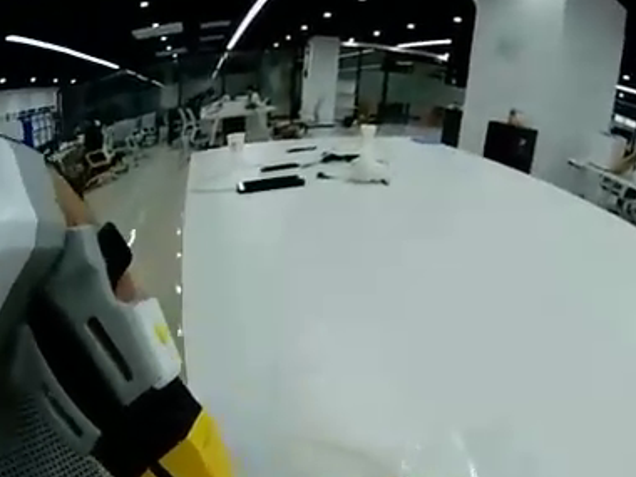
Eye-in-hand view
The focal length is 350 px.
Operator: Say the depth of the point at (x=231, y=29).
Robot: 4.96 meters
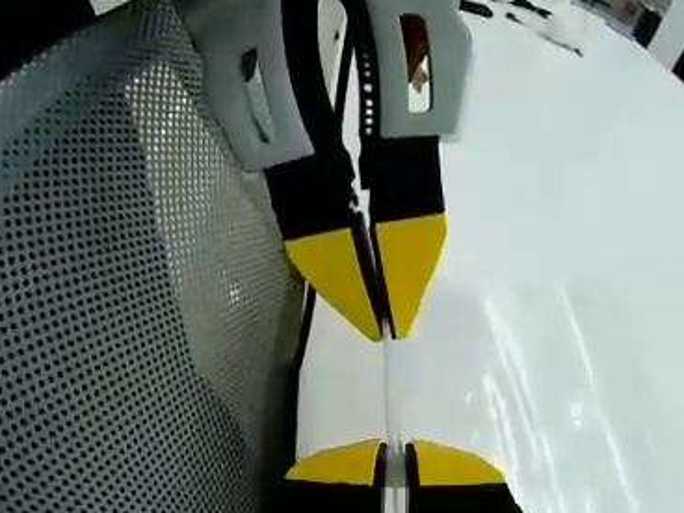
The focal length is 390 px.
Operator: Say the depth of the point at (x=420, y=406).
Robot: 0.19 meters
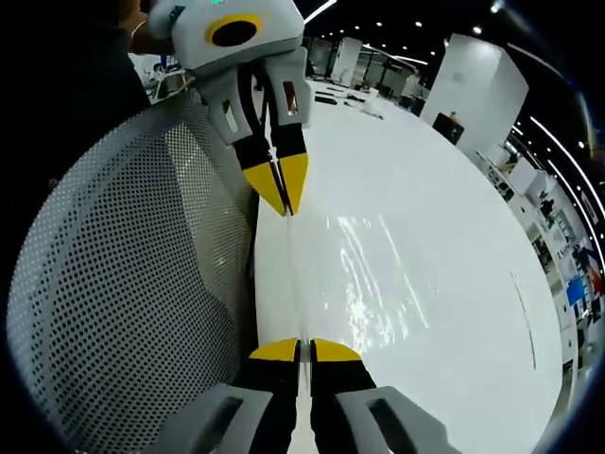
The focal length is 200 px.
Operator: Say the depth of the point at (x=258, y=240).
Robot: 0.22 meters
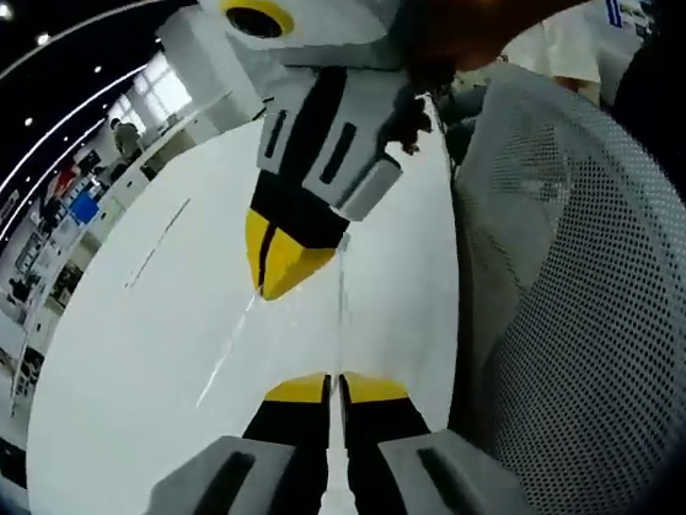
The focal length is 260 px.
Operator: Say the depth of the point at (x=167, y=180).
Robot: 0.81 meters
